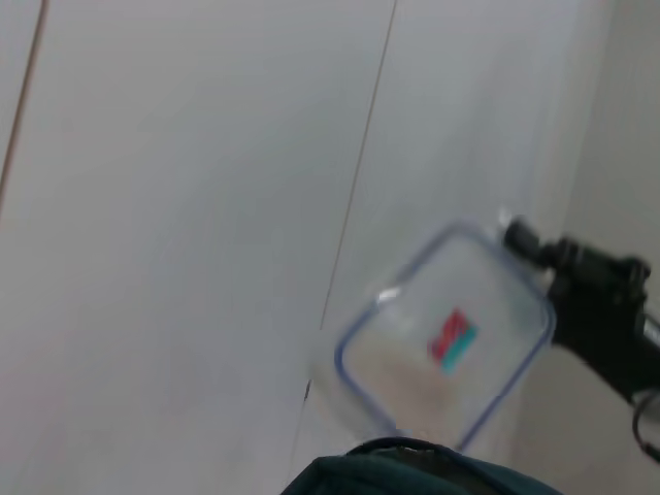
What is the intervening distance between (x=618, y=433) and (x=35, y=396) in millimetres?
1469

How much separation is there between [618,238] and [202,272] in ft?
4.451

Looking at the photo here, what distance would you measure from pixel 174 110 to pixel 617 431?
144.6 centimetres

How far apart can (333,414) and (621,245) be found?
111.7cm

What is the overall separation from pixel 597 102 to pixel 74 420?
1580mm

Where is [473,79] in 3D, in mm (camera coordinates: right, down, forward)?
(211, -240, 888)

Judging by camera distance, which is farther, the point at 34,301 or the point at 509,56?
the point at 509,56

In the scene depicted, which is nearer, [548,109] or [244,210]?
[244,210]

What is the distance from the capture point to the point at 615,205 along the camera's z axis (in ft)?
5.200

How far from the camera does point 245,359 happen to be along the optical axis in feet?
1.853

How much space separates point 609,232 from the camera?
1.582 metres

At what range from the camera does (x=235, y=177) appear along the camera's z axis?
50.4cm

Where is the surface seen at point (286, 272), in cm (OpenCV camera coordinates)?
(-3.5, 2.1, 59.0)

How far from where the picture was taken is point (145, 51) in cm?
40.6

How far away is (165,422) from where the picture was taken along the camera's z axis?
1.622 feet

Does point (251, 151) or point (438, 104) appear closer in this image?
point (251, 151)

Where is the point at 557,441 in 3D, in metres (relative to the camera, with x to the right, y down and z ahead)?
(0.584, 0.479, 1.585)

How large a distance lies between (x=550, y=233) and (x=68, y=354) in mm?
1311

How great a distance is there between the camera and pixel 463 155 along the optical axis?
91.3 centimetres

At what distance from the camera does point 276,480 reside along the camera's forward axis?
66.3 centimetres

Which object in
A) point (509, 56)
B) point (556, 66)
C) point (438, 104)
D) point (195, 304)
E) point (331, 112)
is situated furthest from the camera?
point (556, 66)

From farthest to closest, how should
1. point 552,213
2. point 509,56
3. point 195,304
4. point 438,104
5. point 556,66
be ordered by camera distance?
point 552,213, point 556,66, point 509,56, point 438,104, point 195,304

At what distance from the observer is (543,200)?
4.554ft
